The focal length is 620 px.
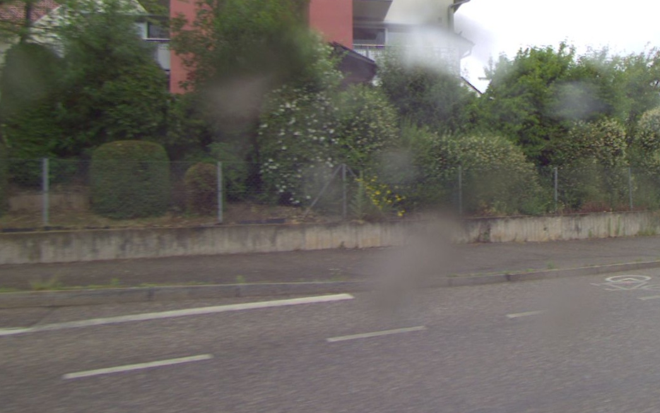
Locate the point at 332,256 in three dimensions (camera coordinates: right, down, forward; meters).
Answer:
(0.06, 0.72, 9.45)

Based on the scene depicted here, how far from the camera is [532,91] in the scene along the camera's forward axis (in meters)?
13.9

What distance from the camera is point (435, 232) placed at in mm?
11971

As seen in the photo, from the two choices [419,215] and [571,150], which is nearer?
[419,215]

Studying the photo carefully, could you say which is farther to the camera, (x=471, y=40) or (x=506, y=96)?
(x=471, y=40)

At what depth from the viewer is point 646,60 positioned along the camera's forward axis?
17323 millimetres

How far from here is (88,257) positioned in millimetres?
9584

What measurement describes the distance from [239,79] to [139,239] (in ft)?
16.4

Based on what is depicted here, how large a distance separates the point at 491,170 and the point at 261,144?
4.98 m

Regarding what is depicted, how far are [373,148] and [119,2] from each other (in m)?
4.99

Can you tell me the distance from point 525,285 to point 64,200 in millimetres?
7433

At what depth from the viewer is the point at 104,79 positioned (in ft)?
35.2

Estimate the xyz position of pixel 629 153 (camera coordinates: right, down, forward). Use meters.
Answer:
(8.09, -1.34, 15.85)

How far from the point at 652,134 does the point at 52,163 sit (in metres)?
13.9

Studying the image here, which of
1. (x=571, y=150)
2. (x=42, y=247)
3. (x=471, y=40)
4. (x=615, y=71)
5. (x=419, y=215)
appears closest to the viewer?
(x=42, y=247)

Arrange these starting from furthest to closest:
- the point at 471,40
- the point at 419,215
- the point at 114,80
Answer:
the point at 471,40, the point at 419,215, the point at 114,80

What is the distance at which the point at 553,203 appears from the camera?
13416 mm

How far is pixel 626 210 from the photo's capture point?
14028 mm

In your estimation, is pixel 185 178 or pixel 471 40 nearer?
pixel 185 178

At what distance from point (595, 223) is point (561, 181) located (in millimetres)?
1204

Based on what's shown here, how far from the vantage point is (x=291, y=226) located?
1095 cm

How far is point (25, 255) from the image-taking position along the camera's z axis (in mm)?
9475

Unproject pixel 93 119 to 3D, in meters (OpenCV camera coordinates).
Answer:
(-3.92, -1.42, 11.06)
